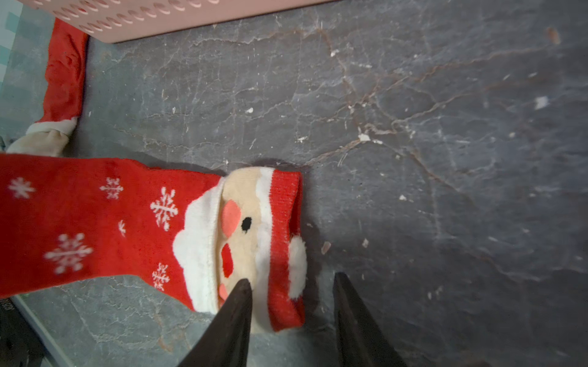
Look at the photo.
### Which is closer to the gripper's fingertips, the Santa sock at (46,139) or the pink perforated basket at (115,20)?
pink perforated basket

### Would a straight-line move of 66 mm from the gripper's fingertips be too short to reach the snowflake sock at (107,217)? Return a boolean.
true

